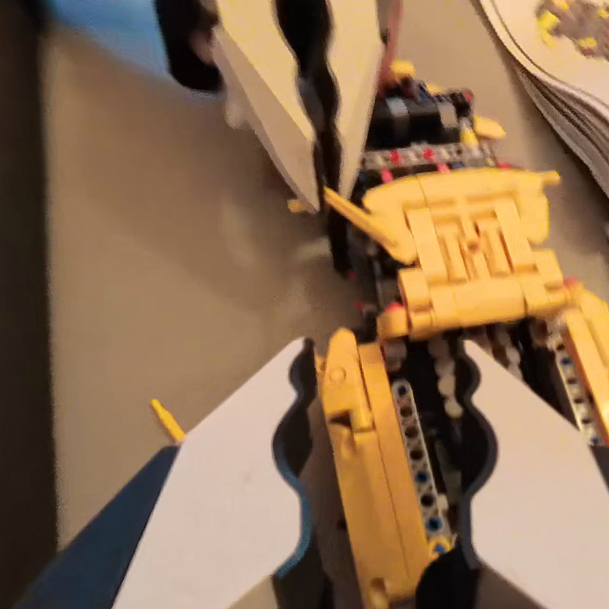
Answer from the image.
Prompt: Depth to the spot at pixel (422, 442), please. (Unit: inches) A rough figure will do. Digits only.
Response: 6

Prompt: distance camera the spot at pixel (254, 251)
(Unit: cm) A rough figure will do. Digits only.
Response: 25

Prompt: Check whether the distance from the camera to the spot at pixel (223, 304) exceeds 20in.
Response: No

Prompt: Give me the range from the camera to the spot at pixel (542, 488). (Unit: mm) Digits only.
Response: 72

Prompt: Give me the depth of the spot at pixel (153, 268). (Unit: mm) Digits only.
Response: 252

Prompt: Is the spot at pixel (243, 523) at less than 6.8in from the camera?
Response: Yes

